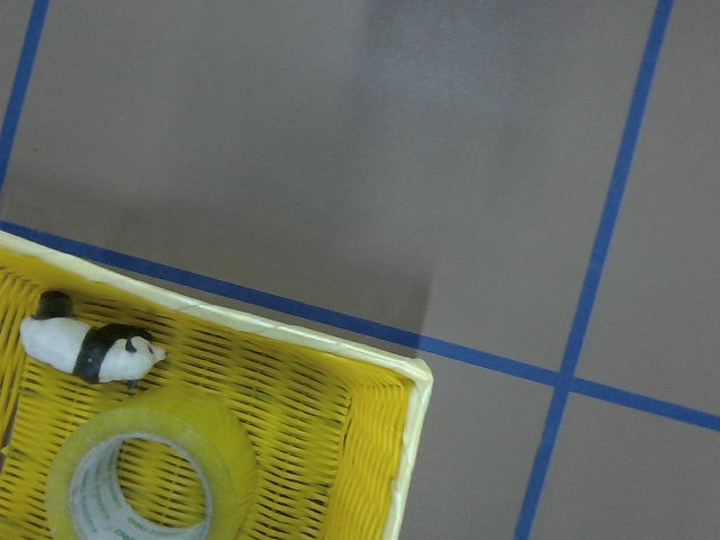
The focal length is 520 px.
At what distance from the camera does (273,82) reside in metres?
0.348

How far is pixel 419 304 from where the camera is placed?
1.150ft

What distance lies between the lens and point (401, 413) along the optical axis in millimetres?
282

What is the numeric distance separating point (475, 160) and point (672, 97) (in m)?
0.139

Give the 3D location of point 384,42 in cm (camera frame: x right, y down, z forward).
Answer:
(1.6, -15.1, 34.8)

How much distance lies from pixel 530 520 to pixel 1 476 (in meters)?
0.357

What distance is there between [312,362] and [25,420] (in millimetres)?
196

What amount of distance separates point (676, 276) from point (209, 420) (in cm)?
31.9

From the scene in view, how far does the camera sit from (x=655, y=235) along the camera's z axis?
34.9 cm

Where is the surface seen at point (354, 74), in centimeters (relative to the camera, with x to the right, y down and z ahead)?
(-0.4, -13.0, 34.8)

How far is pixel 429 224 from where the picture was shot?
350 mm

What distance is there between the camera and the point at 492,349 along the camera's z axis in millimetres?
351

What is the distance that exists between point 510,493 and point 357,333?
0.151m

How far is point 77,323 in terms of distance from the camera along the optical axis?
313mm

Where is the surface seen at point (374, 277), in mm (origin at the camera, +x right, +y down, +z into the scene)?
(9, 6, 350)

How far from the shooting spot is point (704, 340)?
351mm

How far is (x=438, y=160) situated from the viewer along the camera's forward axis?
34.9cm

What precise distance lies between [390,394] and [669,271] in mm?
212
